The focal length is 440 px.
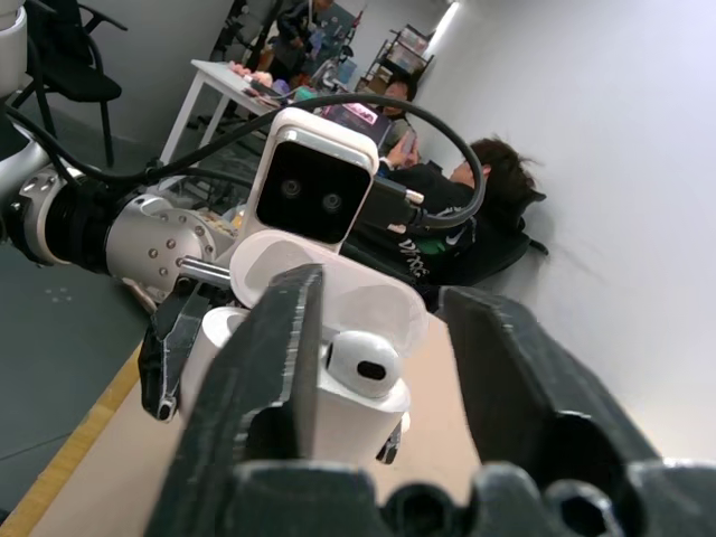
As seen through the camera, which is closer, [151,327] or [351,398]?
[351,398]

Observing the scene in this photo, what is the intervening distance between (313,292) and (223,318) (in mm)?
25

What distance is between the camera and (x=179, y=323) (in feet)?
0.437

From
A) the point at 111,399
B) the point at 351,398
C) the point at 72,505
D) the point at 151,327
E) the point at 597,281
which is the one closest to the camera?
the point at 351,398

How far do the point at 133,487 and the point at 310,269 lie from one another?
212 mm

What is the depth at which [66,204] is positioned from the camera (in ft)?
0.849

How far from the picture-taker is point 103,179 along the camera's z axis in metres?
0.262

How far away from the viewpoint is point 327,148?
17.5 cm

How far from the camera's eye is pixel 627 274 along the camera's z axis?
0.956m

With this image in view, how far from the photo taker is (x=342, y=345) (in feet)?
0.344

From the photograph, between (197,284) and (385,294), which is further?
(197,284)

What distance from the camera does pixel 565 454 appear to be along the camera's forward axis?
0.229 ft

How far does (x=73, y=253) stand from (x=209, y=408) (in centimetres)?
24.6

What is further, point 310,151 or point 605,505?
point 310,151

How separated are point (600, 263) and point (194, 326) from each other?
1112mm

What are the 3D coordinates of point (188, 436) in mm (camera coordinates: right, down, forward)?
(-25, 25, 66)

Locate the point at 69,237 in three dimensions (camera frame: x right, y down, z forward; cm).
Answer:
(-16.8, -1.8, 26.1)

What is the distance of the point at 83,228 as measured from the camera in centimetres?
25.7

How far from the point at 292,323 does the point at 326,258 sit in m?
0.042

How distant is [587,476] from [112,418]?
28.3cm

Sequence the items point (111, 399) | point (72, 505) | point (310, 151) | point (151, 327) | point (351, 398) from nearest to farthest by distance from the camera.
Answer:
1. point (351, 398)
2. point (151, 327)
3. point (310, 151)
4. point (72, 505)
5. point (111, 399)

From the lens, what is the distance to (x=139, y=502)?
0.779 feet

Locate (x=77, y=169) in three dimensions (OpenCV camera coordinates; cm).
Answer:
(-16.6, -5.9, 26.5)
